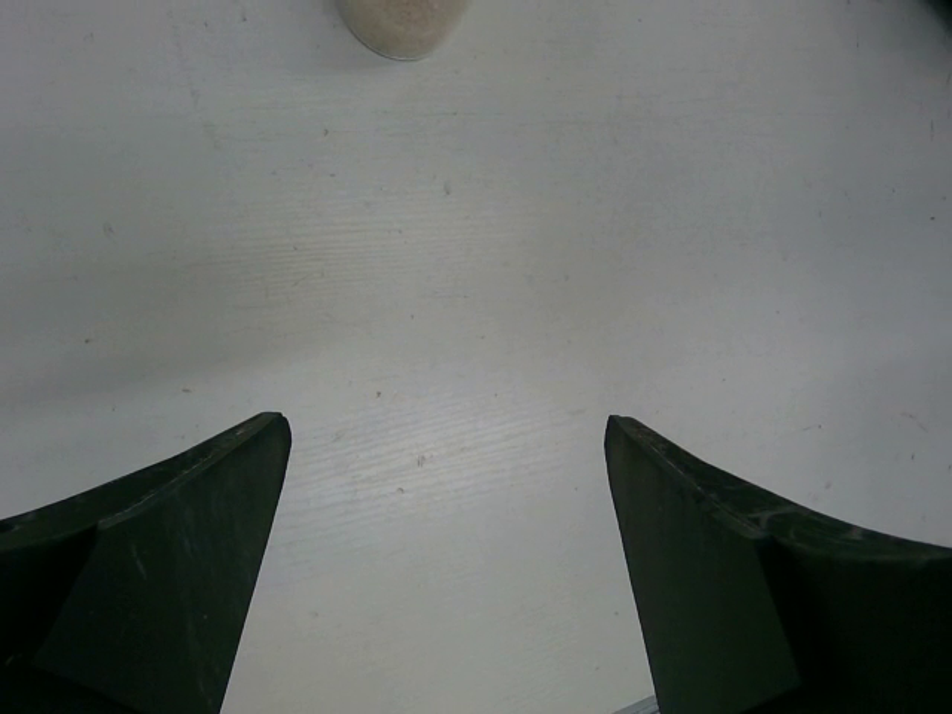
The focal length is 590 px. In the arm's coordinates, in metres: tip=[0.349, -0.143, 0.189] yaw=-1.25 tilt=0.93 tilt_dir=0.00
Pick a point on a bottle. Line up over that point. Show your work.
Bottle: pixel (397, 29)
Going straight down, the gripper lands at: (330, 388)
Gap right in the image ≈ 0.025 m
Gap up in the image ≈ 0.174 m
Image right, in the arm's axes = (cos(yaw), sin(yaw)) = (cos(-1.25), sin(-1.25)) = (0.315, -0.949)
Image up, in the arm's axes = (-sin(yaw), cos(yaw)) = (0.949, 0.315)
Move = gap right * image right + gap up * image up = 0.025 * (0.315, -0.949) + 0.174 * (0.949, 0.315) = (0.173, 0.031) m
Goal = tip + move = (0.349, -0.143) + (0.173, 0.031) = (0.522, -0.112) m
Length of the move = sqrt(0.173^2 + 0.031^2) = 0.176 m
Already lined up (within 0.02 m)? 0.176 >= 0.02, so no
